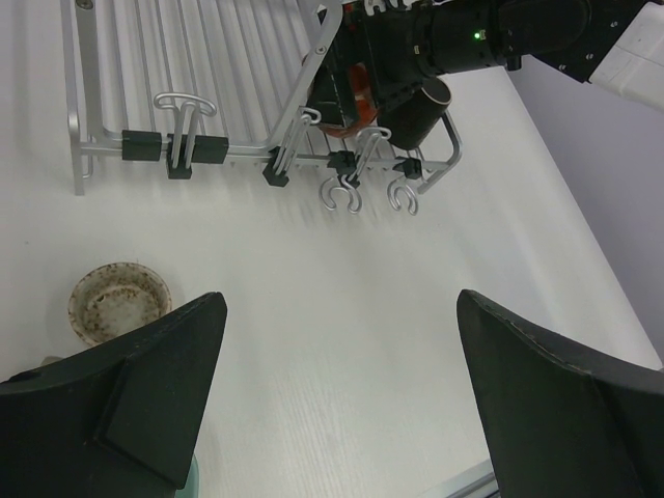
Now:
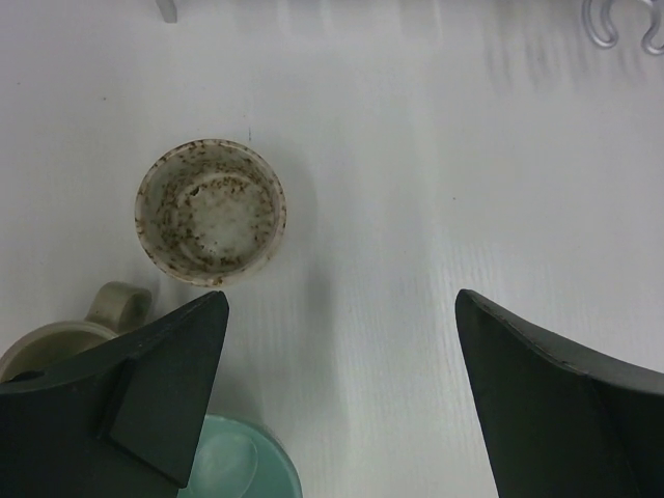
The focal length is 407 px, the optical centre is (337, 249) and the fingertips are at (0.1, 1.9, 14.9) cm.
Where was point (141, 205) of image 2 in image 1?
[73, 304]
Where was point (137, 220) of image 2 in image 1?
[70, 313]
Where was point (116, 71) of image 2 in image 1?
[38, 225]
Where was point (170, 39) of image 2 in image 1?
[79, 207]
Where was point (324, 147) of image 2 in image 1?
[188, 267]
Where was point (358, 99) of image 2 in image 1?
[207, 239]
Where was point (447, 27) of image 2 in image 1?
[256, 198]
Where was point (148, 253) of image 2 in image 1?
[79, 333]
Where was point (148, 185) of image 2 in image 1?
[78, 291]
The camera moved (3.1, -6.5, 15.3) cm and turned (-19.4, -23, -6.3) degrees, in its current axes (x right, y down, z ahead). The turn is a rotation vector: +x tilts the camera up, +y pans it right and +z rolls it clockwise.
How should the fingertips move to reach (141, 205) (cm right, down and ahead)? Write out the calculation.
Same point in image 1: (73, 304)
Lens distortion: small
With the camera's turn undone = (73, 304) rotated by (19.4, 23, 6.3) degrees = (267, 148)
Parallax in x = 267 - 141 = 126 px
Pixels from centre = 267 - 337 = -70 px
Depth = (focal length * move right - pixels from centre * move ahead) / parallax = (407 * 3.1 - (-70) * 15.3) / 126 = (1261.7 - (-1071)) / 126 = 2332.7 / 126 = 18.5 cm
Right of the camera = (x - centre x) * depth / focal length = (141 - 337) * 18.5 / 407 = -8.9 cm
Down from the camera = (y - centre y) * depth / focal length = (205 - 249) * 18.5 / 407 = -2.0 cm
Offset = (right, down, depth) - fingertips = (-8.9, -2.0, 18.5) - (0.1, 1.9, 14.9) = (-9.0, -3.9, 3.6) cm
Would the fingertips close on that exact spot? no
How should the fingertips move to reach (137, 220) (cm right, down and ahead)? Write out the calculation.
Same point in image 1: (70, 313)
Lens distortion: small
With the camera's turn undone = (70, 313) rotated by (19.4, 23, 6.3) degrees = (265, 156)
Parallax in x = 265 - 137 = 128 px
Pixels from centre = 265 - 337 = -72 px
Depth = (focal length * move right - pixels from centre * move ahead) / parallax = (407 * 3.1 - (-72) * 15.3) / 128 = (1261.7 - (-1101.6)) / 128 = 2363.3 / 128 = 18.5 cm
Right of the camera = (x - centre x) * depth / focal length = (137 - 337) * 18.5 / 407 = -9.1 cm
Down from the camera = (y - centre y) * depth / focal length = (220 - 249) * 18.5 / 407 = -1.3 cm
Offset = (right, down, depth) - fingertips = (-9.1, -1.3, 18.5) - (0.1, 1.9, 14.9) = (-9.2, -3.2, 3.6) cm
Would the fingertips close on that exact spot? no
